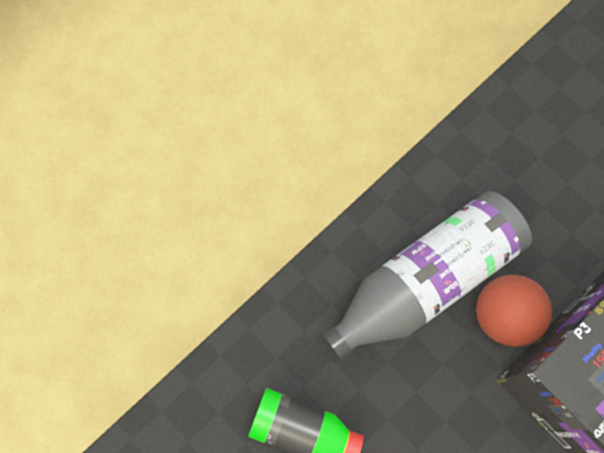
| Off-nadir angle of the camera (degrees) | 16 |
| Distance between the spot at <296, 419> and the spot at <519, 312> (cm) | 22.1 |
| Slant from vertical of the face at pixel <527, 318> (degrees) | 69 |
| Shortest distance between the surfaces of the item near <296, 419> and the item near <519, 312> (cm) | 15.1 |
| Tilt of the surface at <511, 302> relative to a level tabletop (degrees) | 23 |
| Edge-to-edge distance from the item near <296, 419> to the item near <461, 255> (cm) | 4.7 |
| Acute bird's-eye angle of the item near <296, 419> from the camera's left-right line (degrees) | 20 |
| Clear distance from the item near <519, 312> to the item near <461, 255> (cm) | 0.5 |
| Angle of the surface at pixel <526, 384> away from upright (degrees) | 0 |
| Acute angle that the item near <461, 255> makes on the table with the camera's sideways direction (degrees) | 36 |
